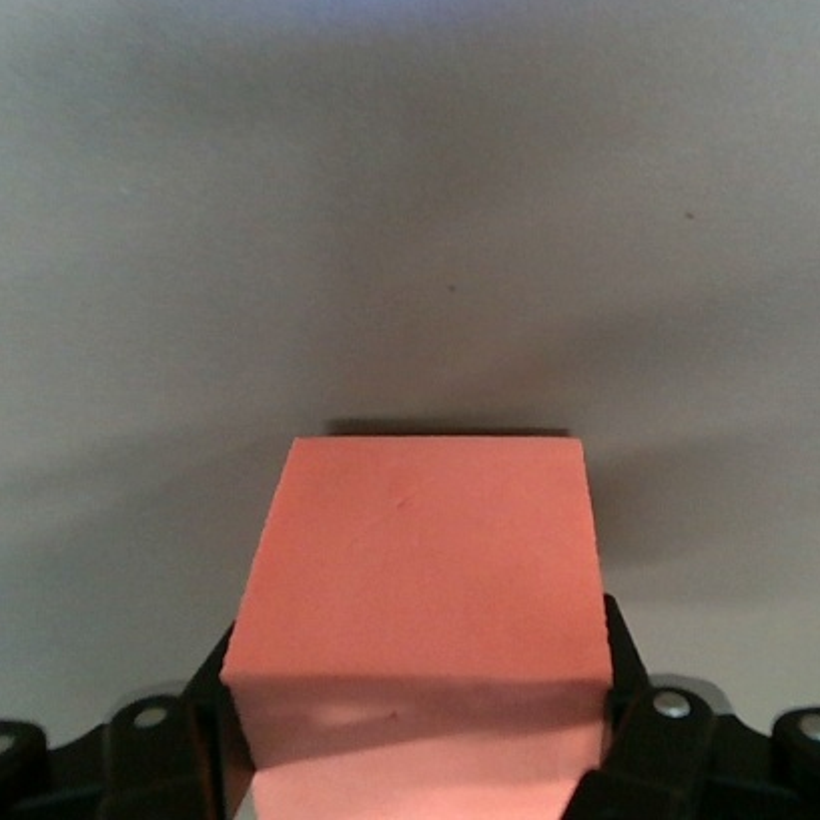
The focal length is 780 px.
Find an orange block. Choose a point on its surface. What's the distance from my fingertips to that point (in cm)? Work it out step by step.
Where the fingertips would meet: at (433, 624), depth ~ 16.4 cm
Orange block: at (420, 670), depth ~ 12.2 cm
Ahead = object depth - fingertip depth = 12.2 - 16.4 = -4.2 cm
Right of the fingertips ~ 0.1 cm
Down from the fingertips ~ -0.8 cm
Straight-line distance = sqrt(ahead**2 + right**2 + down**2) = sqrt((-4.2)**2 + 0.1**2 + (-0.8)**2) = 4.3 cm
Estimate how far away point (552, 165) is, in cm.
13.9
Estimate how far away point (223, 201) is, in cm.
14.4
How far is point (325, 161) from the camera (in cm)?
14.0
